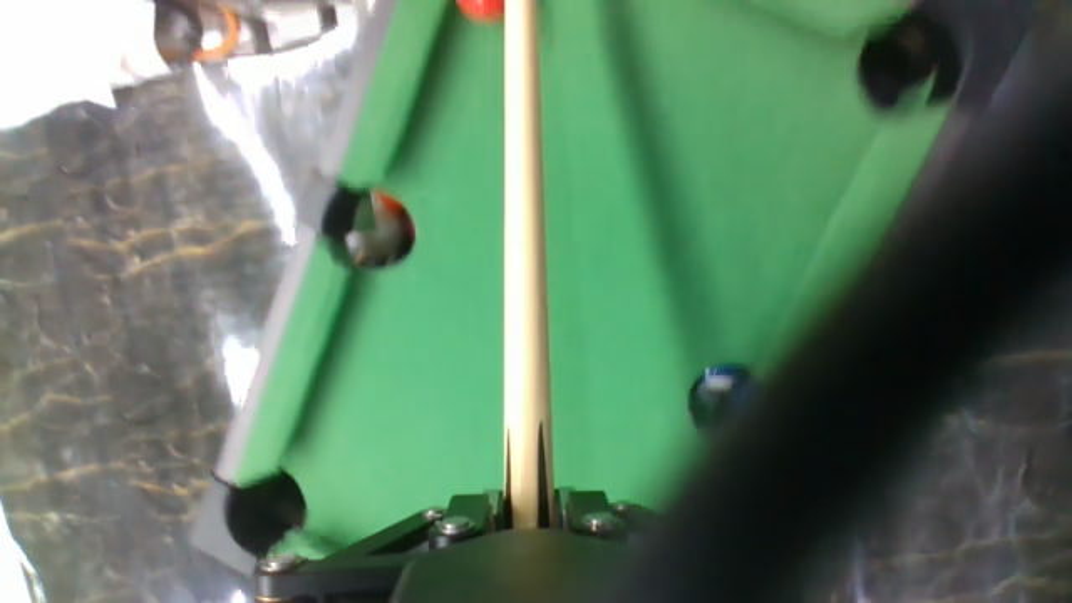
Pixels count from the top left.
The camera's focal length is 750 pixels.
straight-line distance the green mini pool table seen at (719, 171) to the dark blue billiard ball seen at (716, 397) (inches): 3.7
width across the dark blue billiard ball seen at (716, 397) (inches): 0.8
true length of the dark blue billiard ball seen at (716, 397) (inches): 1.2
